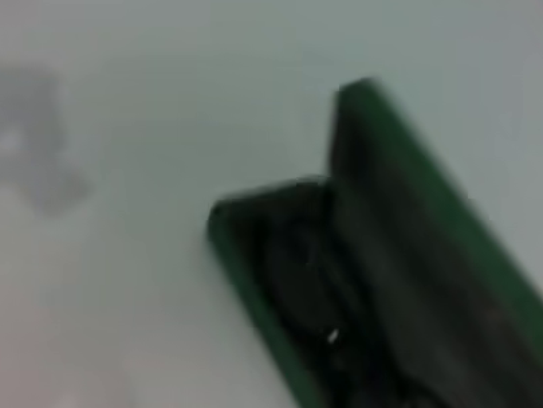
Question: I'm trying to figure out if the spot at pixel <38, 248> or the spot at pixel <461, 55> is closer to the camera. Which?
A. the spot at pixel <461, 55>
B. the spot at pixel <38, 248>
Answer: B.

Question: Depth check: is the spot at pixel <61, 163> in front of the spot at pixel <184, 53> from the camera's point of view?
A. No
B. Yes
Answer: B.

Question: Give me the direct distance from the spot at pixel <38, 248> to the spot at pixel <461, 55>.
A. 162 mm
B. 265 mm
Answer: B.

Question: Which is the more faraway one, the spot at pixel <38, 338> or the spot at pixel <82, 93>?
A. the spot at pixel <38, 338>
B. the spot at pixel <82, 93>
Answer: B.

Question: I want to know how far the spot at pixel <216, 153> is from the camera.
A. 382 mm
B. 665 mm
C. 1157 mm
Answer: A.

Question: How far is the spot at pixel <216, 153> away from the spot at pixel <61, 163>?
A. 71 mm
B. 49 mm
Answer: A.

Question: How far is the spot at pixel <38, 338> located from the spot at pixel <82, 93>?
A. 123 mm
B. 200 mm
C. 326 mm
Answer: A.

